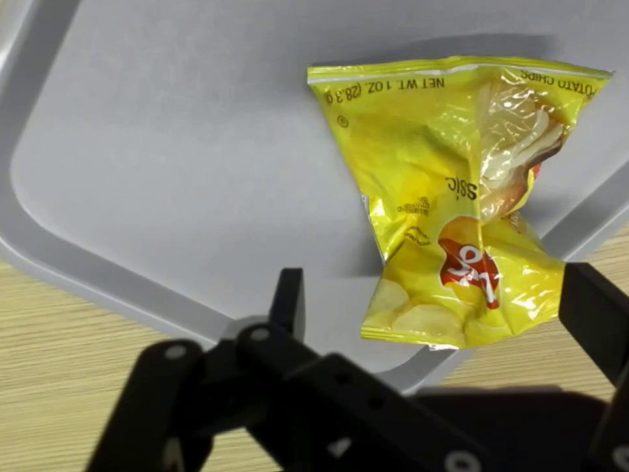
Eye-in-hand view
Input: Estimate the distance from the camera to the bag at column 423, row 150. A rough figure will do. Write numbers in words.
Output: twenty-three centimetres
Input: Please tell me the depth of the spot at column 452, row 292 as seen from the camera. A rough figure will do. Write numbers in words.
Output: twenty-five centimetres
Input: What's the depth to the spot at column 87, row 290? A rough figure will do. Write numbers in words.
Output: twenty-eight centimetres
